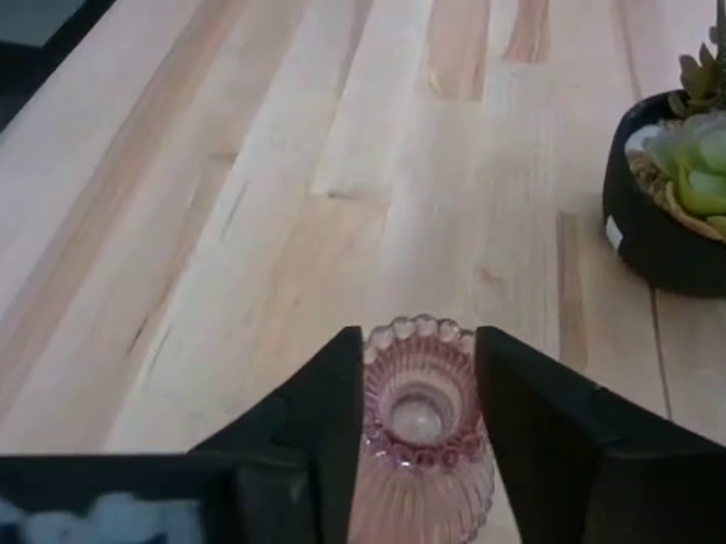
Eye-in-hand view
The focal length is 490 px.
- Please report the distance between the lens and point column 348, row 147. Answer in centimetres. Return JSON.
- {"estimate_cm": 28.5}
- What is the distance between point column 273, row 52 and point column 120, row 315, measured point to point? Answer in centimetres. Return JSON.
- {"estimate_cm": 20.5}
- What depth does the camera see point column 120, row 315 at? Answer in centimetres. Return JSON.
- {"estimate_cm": 22.6}
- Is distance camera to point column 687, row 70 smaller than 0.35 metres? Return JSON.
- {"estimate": true}
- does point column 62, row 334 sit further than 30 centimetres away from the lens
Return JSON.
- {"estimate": false}
